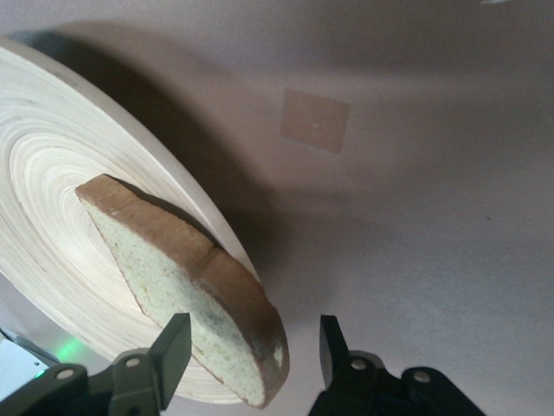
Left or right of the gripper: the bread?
Going by the photo, left.
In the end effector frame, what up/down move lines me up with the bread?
3.2 centimeters up.
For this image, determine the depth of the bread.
15.4 centimeters, roughly.
